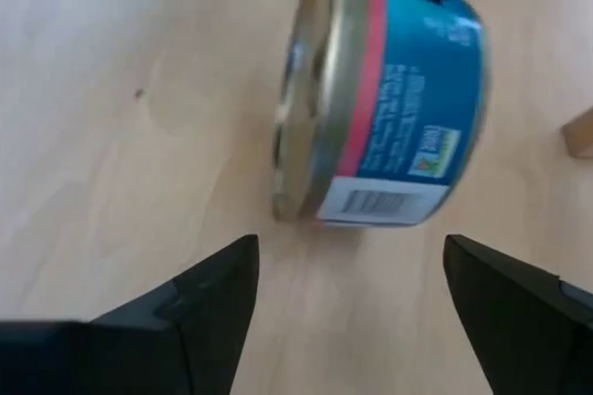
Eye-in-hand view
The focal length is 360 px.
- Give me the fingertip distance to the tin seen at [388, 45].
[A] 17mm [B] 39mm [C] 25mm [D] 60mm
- D
